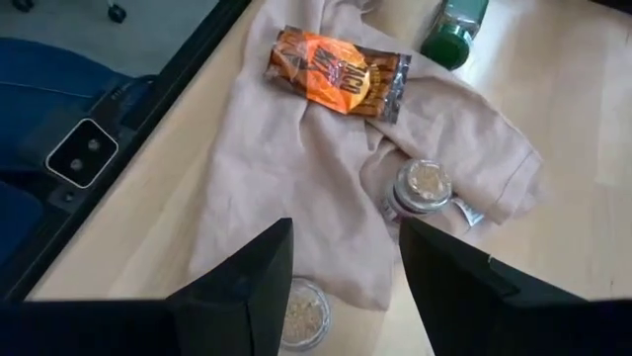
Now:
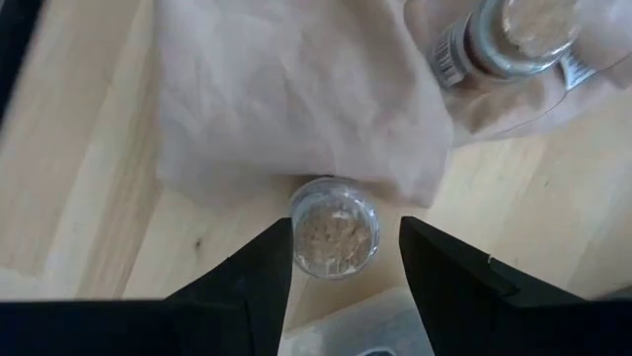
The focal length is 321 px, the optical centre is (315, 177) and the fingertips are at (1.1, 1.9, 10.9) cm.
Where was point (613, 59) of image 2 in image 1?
[487, 206]
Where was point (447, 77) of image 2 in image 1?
[388, 214]
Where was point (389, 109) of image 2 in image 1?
[350, 232]
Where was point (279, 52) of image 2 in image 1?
[281, 194]
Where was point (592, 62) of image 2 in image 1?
[478, 209]
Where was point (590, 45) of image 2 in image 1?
[472, 198]
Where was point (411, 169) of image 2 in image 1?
[368, 274]
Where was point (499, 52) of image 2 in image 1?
[411, 198]
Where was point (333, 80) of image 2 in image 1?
[314, 213]
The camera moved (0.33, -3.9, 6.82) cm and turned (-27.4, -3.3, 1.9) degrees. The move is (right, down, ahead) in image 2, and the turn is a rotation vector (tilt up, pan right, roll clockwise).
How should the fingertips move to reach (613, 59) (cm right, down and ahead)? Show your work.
Match in image 1: (487, 206)
Lens distortion: small
Corrected for the turn = (487, 206) rotated by (27.4, 3.3, -1.9) degrees = (526, 37)
Parallax in x = 526 - 613 = -87 px
Pixels from centre = 526 - 315 = 211 px
Depth = (focal length * move right - pixels from centre * move ahead) / parallax = (321 * 0.33 - 211 * 6.82) / (-87) = (105.93 - 1439.02) / (-87) = -1333.09 / (-87) = 15.3 cm
Right of the camera ~ 14.4 cm
Down from the camera ~ -5.7 cm
Offset = (right, down, depth) - fingertips = (14.4, -5.7, 15.3) - (1.1, 1.9, 10.9) = (13.3, -7.6, 4.4) cm
Would the fingertips close on that exact spot? no
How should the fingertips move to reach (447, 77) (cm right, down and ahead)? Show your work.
Match in image 1: (388, 214)
Lens distortion: small
Corrected for the turn = (388, 214) rotated by (27.4, 3.3, -1.9) degrees = (412, 51)
Parallax in x = 412 - 447 = -35 px
Pixels from centre = 412 - 315 = 97 px
Depth = (focal length * move right - pixels from centre * move ahead) / parallax = (321 * 0.33 - 97 * 6.82) / (-35) = (105.93 - 661.54) / (-35) = -555.61 / (-35) = 15.9 cm
Right of the camera = (x - centre x) * depth / focal length = (447 - 315) * 15.9 / 321 = 6.5 cm
Down from the camera = (y - centre y) * depth / focal length = (77 - 177) * 15.9 / 321 = -5.0 cm
Offset = (right, down, depth) - fingertips = (6.5, -5.0, 15.9) - (1.1, 1.9, 10.9) = (5.4, -6.9, 5.0) cm
Would the fingertips close on that exact spot? no
